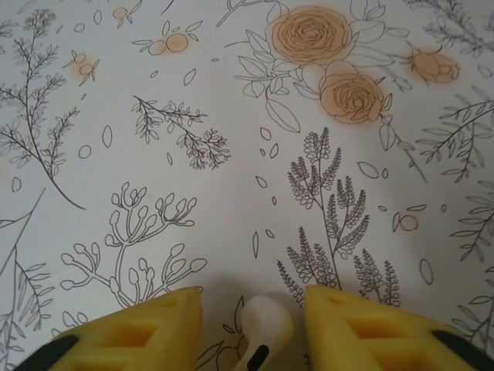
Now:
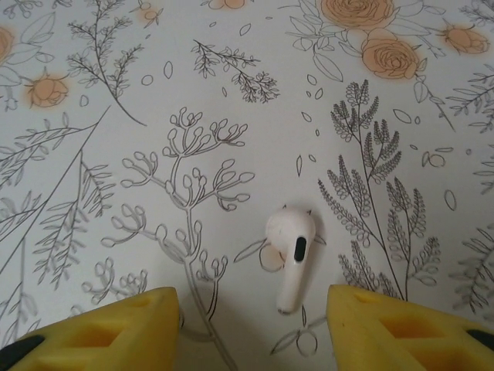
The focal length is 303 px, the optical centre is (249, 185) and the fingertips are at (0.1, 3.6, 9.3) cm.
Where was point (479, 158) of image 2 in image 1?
[456, 215]
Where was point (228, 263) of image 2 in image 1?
out of view
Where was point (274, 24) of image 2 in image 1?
[221, 67]
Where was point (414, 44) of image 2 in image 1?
[377, 77]
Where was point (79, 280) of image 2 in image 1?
out of view
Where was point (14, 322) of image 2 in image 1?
out of view
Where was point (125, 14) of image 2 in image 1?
[58, 70]
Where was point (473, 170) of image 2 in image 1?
[450, 231]
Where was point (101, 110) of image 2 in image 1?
[36, 195]
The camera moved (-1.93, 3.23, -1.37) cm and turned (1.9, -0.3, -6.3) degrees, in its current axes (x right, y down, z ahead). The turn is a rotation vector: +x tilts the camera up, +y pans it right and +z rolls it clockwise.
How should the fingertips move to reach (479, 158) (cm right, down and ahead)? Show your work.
Same point in image 1: (456, 215)
Lens distortion: small
With the camera's turn undone = (456, 215) rotated by (-1.9, 0.3, 6.3) degrees = (454, 248)
Shift in y = 248 − 158 = 90 px
Pixels from centre = 248 − 185 = 63 px
Depth = (focal length × move down − pixels from centre × move ahead) / shift = (303 × 3.23 − 63 × (-1.37)) / 90 = (978.69 − (-86.31)) / 90 = 1065 / 90 = 11.8 cm
Right of the camera ≈ 9.1 cm
Down from the camera ≈ -1.1 cm
Offset = (right, down, depth) − fingertips = (9.1, -1.1, 11.8) − (0.1, 3.6, 9.3) = (9.0, -4.7, 2.5) cm
Between the fingers? no
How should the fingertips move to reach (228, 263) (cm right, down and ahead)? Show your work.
Same point in image 1: out of view, so can't triangulate
Depth ≈ 10.4 cm
Right of the camera = (x − centre x) × depth / focal length = (228 − 249) × 10.4 / 303 = -0.7 cm
Down from the camera = (y − centre y) × depth / focal length = (263 − 185) × 10.4 / 303 = 2.7 cm
Offset = (right, down, depth) − fingertips = (-0.7, 2.7, 10.4) − (0.1, 3.6, 9.3) = (-0.8, -0.9, 1.1) cm
Between the fingers? maybe
